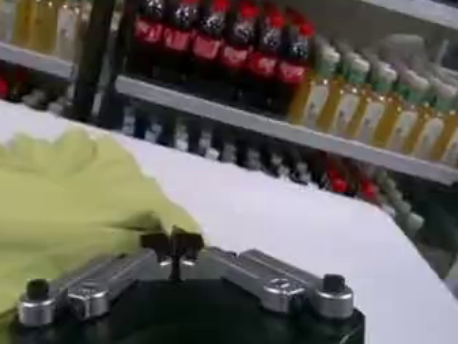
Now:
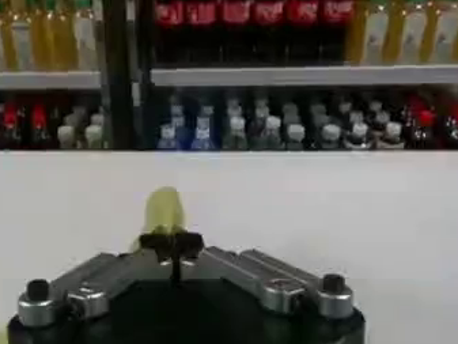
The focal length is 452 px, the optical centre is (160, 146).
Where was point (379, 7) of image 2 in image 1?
[324, 81]
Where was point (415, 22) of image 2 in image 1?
[348, 102]
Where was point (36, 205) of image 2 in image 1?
[2, 144]
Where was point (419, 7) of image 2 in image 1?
[354, 91]
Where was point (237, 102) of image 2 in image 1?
[185, 128]
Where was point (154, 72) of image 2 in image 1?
[120, 79]
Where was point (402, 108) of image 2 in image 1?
[323, 173]
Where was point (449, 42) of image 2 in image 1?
[372, 127]
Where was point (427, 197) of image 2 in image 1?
[323, 224]
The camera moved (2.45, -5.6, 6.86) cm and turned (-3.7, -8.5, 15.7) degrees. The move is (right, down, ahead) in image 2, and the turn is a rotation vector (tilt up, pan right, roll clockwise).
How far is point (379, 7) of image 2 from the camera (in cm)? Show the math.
Match in image 1: (324, 81)
Lens distortion: small
With the camera's turn undone = (324, 81) rotated by (3.7, 8.5, -15.7) degrees = (377, -9)
Shift in y = -9 − 7 = -16 px
Pixels from centre = -9 − 146 = -155 px
Depth = (focal length × move down − pixels from centre × move ahead) ÷ shift = (452 × (-5.6) − (-155) × 6.86) ÷ (-16) = (-2531.2 − (-1063.3)) ÷ (-16) = -1467.9 ÷ (-16) = 91.7 cm
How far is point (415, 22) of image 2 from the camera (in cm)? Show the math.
Match in image 1: (348, 102)
Lens distortion: small
With the camera's turn undone = (348, 102) rotated by (3.7, 8.5, -15.7) degrees = (409, 5)
Shift in y = 5 − 22 = -17 px
Pixels from centre = 5 − 146 = -141 px
Depth = (focal length × move down − pixels from centre × move ahead) ÷ shift = (452 × (-5.6) − (-141) × 6.86) ÷ (-17) = (-2531.2 − (-967.26)) ÷ (-17) = -1563.94 ÷ (-17) = 92.0 cm
